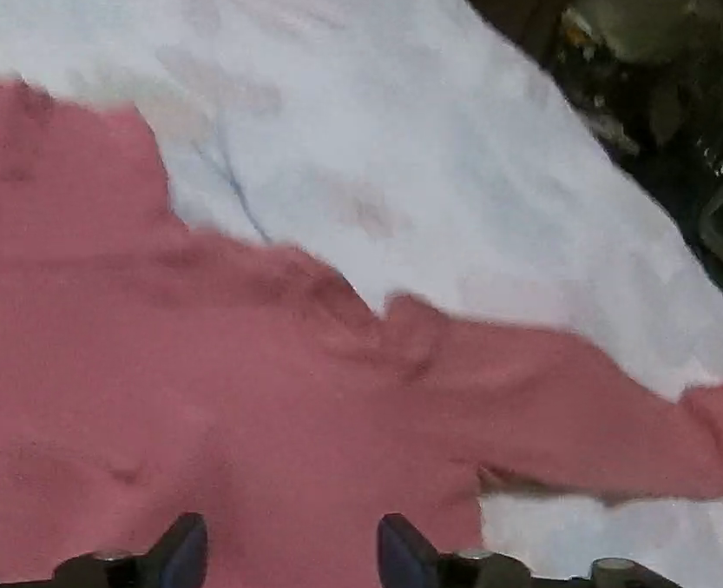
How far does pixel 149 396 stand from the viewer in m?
0.253

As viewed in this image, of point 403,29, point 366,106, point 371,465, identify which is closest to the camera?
point 371,465

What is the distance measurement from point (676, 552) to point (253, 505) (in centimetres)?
32.4

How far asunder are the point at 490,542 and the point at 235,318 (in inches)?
6.74

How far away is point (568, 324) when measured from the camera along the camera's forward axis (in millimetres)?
494

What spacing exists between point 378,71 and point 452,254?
0.294 metres

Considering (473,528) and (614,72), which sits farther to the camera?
(614,72)

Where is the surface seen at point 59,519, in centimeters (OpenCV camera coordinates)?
(-10.3, 7.6, 19.4)

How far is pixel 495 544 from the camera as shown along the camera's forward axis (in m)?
0.308

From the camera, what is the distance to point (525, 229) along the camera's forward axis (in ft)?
1.914

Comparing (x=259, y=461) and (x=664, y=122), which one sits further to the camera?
(x=664, y=122)

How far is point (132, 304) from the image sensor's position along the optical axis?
288mm

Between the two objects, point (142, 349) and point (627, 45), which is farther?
point (627, 45)

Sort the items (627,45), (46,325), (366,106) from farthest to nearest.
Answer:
(627,45)
(366,106)
(46,325)

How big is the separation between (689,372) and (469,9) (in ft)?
2.630

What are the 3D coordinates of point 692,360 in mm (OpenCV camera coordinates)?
(347, 60, 613)

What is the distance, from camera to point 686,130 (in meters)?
2.210

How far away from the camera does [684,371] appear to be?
592 mm

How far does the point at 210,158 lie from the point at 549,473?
0.952 feet

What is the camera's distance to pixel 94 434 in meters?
0.226

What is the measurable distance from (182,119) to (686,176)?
246.8 centimetres

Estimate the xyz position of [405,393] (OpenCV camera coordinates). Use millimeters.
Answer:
(23, 51, 334)

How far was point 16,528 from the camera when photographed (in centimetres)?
18.4
